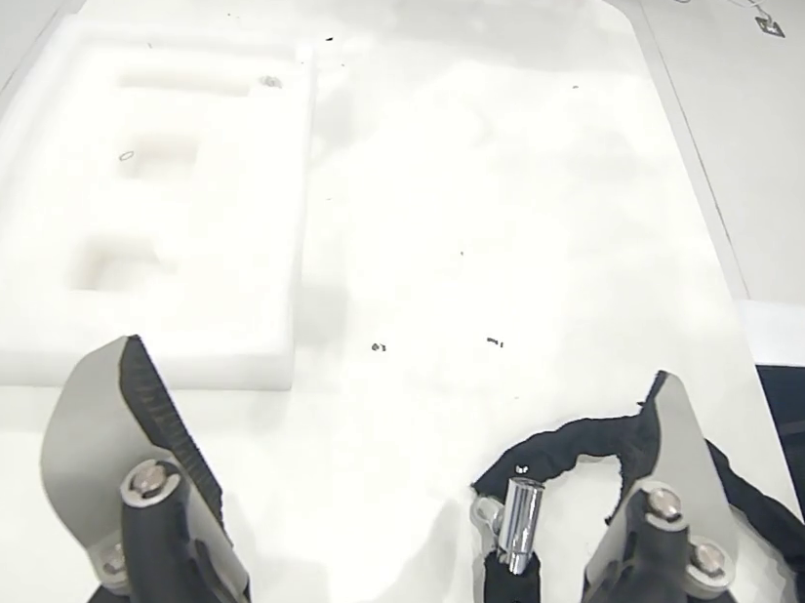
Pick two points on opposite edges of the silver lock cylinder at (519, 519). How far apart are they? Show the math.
True span ≈ 4.8 cm
Endpoints: (509, 571), (528, 478)
Span in pixels = √((528 − 509)² + (571 − 478)²) = 95 px
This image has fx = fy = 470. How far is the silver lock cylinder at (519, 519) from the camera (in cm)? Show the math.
Distance from the camera = focal length × true span / span in pixels = 470 × 4.8 / 95 = 23.7 cm
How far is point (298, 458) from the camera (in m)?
0.266
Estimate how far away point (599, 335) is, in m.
0.342
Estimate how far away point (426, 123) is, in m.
0.420
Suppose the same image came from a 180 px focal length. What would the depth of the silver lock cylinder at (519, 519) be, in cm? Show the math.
Distance from the camera = focal length × true span / span in pixels = 180 × 4.8 / 95 = 9.1 cm
